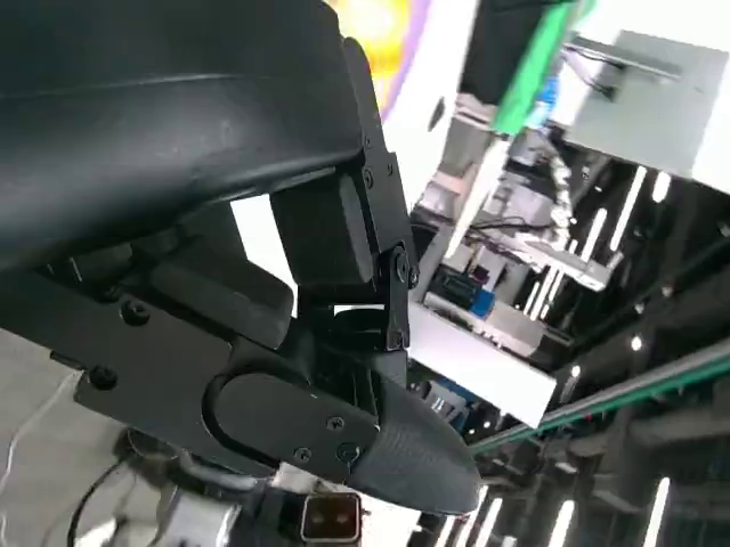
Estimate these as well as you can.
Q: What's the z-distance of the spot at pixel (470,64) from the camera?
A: 3 ft
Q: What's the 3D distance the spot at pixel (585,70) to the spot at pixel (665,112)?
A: 1 ft
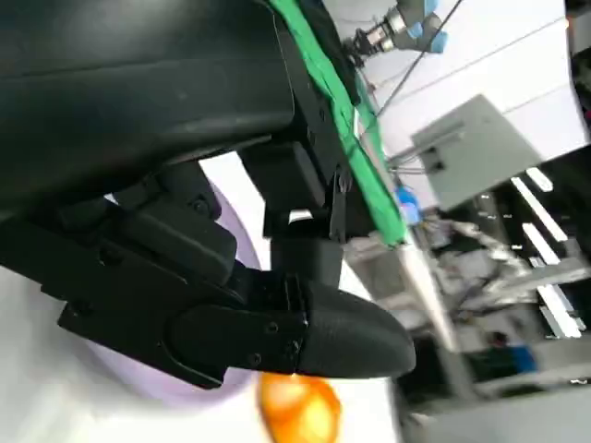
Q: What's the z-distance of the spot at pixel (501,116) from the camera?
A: 4 ft
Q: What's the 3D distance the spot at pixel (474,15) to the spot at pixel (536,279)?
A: 5 ft
